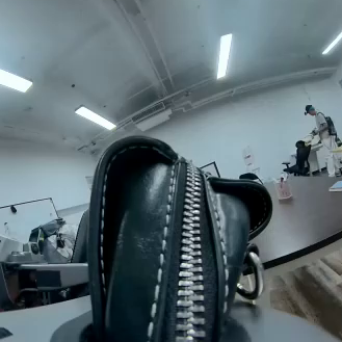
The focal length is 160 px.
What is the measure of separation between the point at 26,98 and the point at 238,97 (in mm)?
4897

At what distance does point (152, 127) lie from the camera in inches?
189.88

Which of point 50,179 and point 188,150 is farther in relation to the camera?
point 188,150

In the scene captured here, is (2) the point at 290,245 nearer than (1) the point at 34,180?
Yes

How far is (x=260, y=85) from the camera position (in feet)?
13.07

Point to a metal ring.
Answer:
(249, 278)

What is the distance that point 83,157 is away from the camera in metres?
4.33

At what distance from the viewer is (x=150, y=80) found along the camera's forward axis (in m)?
3.51

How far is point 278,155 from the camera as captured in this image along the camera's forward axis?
12.932ft

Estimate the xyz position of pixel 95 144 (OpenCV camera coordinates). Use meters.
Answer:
(-2.098, -0.821, 4.191)

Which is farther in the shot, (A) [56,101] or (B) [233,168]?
(B) [233,168]

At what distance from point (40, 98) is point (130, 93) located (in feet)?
6.49

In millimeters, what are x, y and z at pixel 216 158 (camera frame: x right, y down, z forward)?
(1247, -361, 4333)

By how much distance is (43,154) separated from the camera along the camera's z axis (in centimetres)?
288.2

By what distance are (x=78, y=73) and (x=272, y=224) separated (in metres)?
3.30

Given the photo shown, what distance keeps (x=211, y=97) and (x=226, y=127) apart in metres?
0.91

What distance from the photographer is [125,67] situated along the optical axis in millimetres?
2827

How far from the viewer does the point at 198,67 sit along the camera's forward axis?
3.83 metres

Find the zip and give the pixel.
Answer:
[189, 276]
